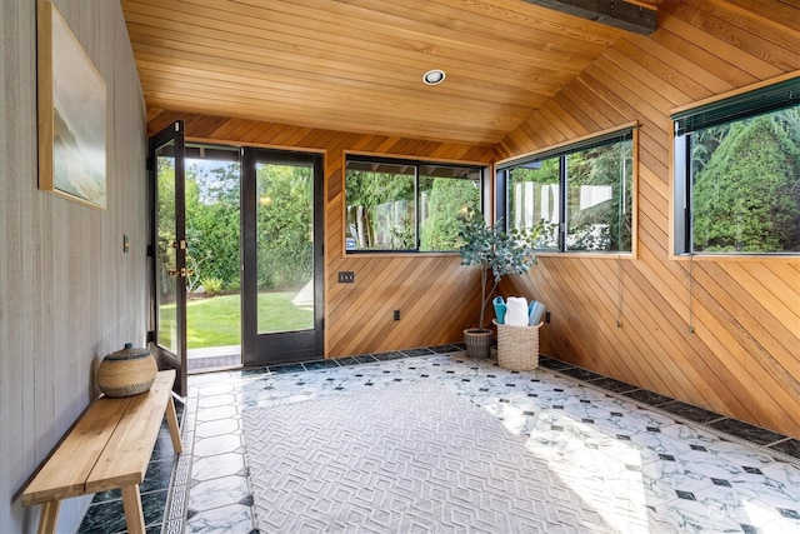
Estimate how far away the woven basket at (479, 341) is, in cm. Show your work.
Endpoints: (478, 328), (478, 359)
Physical size ≈ 31.8 cm
Size in pixels = 359 − 328 = 31 px
Focal length ≈ 430 px
Distance from the camera = focal length × physical size / size in pixels = 430 × 31.8 / 31 = 441.1 cm
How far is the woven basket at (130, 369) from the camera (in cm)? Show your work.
Endpoints: (96, 369), (157, 369)
Physical size ≈ 27.8 cm
Size in pixels = 157 − 96 = 61 px
Distance from the camera = focal length × physical size / size in pixels = 430 × 27.8 / 61 = 196.0 cm
